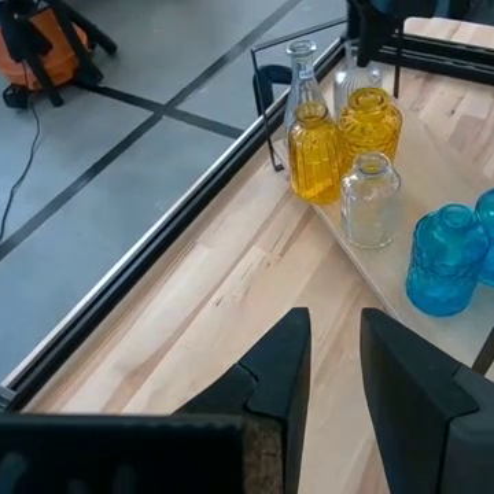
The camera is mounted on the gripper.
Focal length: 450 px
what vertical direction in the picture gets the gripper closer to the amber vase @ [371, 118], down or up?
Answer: up
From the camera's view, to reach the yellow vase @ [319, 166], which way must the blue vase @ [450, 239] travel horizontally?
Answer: left
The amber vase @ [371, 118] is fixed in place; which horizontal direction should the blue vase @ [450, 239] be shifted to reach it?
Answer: left
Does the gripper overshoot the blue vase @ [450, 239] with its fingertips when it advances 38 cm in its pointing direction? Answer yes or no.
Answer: yes
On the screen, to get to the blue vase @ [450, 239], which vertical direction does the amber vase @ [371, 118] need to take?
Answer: down
